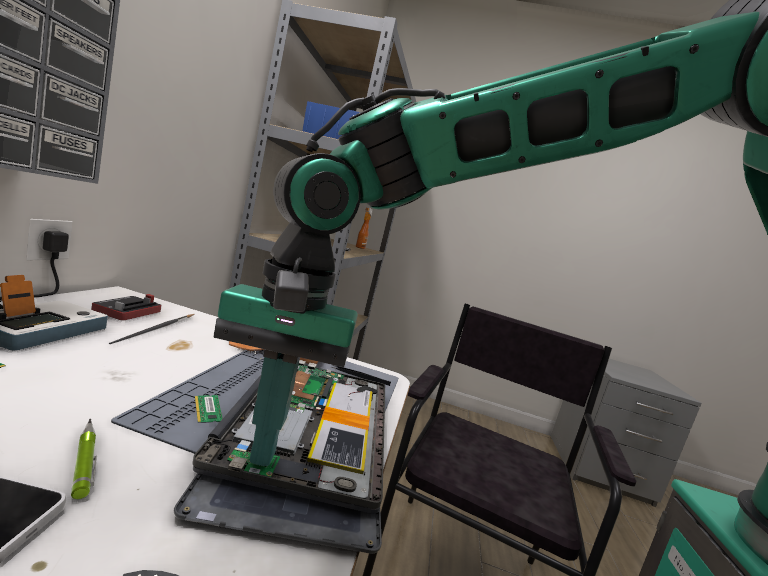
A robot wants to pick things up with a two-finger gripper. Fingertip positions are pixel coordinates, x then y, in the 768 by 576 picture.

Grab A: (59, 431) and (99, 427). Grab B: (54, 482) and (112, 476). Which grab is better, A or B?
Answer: B

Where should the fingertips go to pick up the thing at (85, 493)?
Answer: [[62, 460], [107, 454]]

